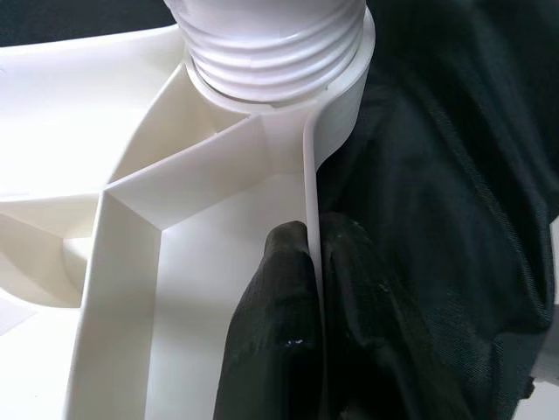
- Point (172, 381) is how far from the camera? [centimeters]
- 11.8 cm
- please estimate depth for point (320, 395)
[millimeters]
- 61 mm
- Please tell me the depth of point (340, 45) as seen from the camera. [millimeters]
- 96 mm
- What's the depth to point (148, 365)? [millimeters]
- 121 mm
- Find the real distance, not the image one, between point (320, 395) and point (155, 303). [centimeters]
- 8.9 cm
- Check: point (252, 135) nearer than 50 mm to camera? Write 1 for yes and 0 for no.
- 0
